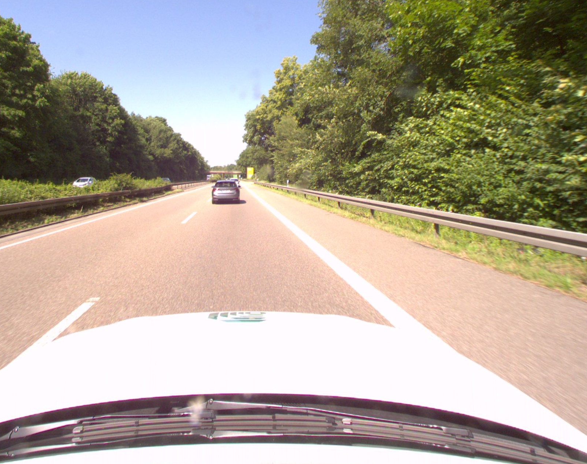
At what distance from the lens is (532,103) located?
9.08 meters

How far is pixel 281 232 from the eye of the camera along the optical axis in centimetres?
1017

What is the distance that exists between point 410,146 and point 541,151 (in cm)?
671

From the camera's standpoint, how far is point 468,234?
30.9ft

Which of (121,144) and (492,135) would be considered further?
(121,144)

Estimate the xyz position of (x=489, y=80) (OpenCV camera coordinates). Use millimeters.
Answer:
(5307, -4173, 10400)

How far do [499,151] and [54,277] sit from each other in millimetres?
9951

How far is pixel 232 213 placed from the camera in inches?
600

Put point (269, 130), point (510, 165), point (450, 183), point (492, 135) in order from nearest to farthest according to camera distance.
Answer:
1. point (510, 165)
2. point (492, 135)
3. point (450, 183)
4. point (269, 130)

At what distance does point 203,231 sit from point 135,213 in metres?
6.65

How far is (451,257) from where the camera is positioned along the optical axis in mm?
7304

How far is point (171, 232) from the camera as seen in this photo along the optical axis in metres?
9.80

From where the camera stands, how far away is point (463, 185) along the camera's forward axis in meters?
9.85

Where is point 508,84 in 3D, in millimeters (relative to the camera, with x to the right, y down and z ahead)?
(5289, -3698, 9549)

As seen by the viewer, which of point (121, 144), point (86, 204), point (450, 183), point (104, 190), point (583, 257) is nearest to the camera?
point (583, 257)

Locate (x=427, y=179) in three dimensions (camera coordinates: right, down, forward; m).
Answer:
(4.19, -1.73, 12.34)

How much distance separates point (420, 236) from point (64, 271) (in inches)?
307

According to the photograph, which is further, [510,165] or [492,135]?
[492,135]

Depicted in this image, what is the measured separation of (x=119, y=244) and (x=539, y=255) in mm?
8544

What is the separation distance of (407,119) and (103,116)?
60.4m

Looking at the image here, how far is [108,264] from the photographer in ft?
20.1

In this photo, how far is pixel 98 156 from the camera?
55905 mm

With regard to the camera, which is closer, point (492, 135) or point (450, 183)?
point (492, 135)
